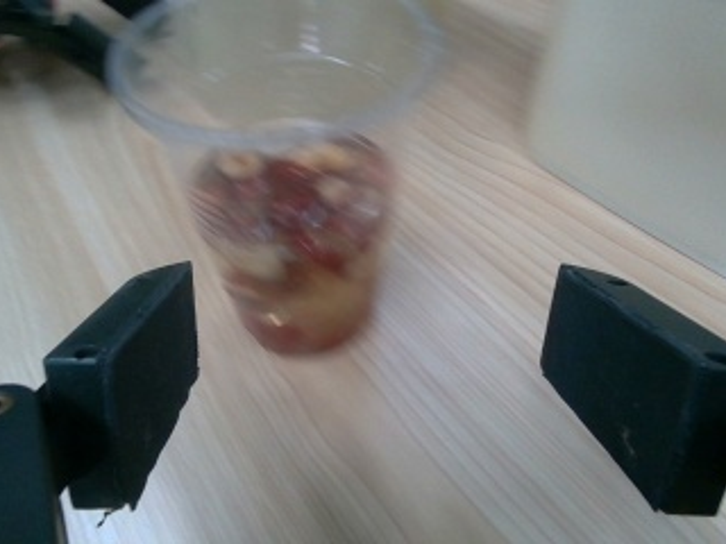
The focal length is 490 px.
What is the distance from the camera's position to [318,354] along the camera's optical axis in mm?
162

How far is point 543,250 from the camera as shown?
19.2 cm

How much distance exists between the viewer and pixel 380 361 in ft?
0.529

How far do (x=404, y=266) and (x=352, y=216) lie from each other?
7.2cm

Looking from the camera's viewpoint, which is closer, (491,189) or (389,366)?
(389,366)

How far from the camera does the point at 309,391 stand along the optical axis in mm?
154

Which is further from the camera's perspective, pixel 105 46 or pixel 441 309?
pixel 105 46

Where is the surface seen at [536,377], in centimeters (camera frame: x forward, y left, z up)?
(15.9, -5.4, -3.3)

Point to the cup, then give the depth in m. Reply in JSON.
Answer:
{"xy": [296, 227], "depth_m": 0.114}

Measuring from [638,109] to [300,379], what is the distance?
0.476 feet

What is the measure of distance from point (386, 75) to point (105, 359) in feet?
0.647

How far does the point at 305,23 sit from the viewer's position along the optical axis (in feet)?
0.646

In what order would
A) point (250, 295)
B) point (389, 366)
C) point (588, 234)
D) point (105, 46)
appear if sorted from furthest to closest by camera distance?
point (105, 46), point (588, 234), point (389, 366), point (250, 295)

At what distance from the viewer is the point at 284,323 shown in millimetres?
144

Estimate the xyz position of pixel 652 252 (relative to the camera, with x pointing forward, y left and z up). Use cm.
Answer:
(19.2, -10.7, 0.7)

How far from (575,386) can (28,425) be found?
8.7 cm

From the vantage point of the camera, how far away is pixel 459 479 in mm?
139

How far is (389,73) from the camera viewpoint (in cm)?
22.6
